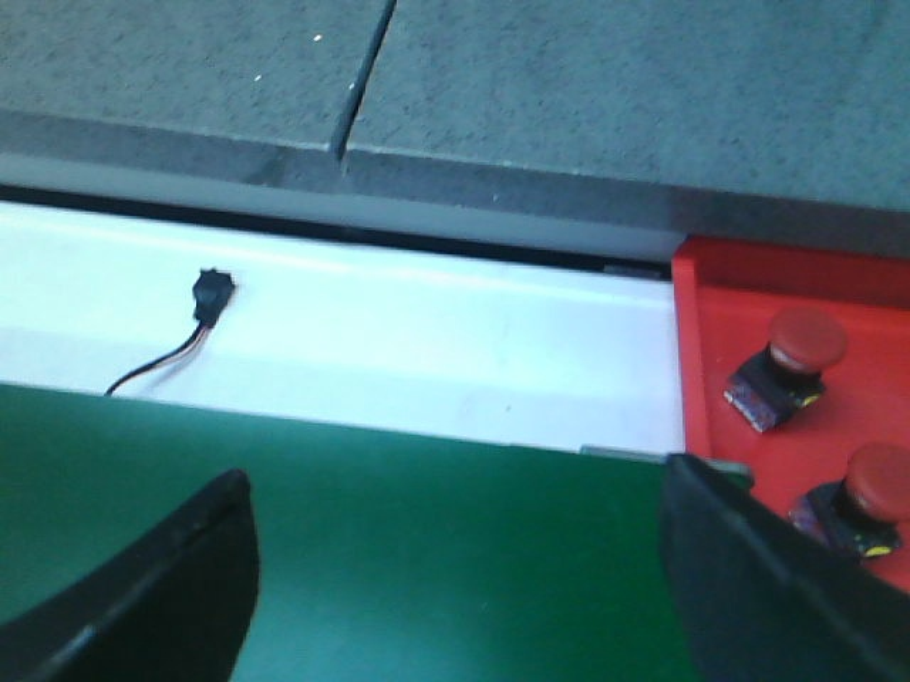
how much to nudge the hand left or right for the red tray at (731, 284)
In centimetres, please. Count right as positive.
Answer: 17.9
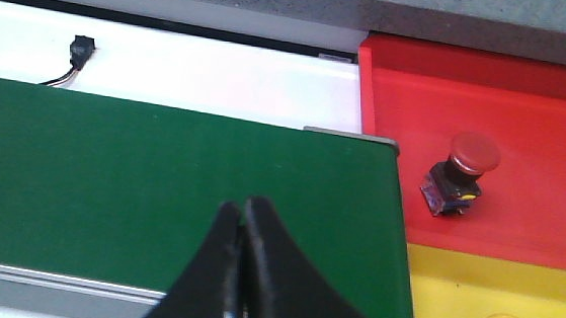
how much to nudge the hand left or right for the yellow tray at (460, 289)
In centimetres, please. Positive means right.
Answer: 16.9
